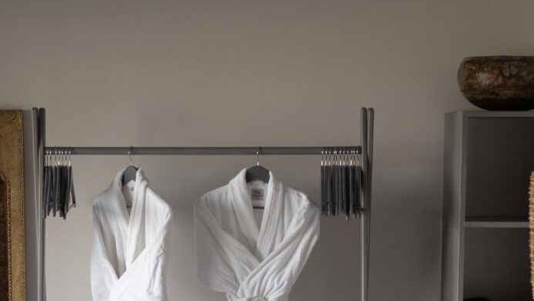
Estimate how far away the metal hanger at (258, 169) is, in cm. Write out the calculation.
Opposite edges: (258, 146), (258, 182)
Physical span ≈ 13.9 cm
Span in the image = 182 - 146 = 36 px
Focal length ≈ 950 px
Distance from the camera = focal length · physical span / span in the image = 950 · 13.9 / 36 = 366.8 cm
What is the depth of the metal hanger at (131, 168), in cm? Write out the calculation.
Opposite edges: (132, 146), (125, 185)
Physical span ≈ 15.5 cm
Span in the image = √((132 - 125)² + (185 - 146)²) = 40 px
Distance from the camera = focal length · physical span / span in the image = 950 · 15.5 / 40 = 368.1 cm
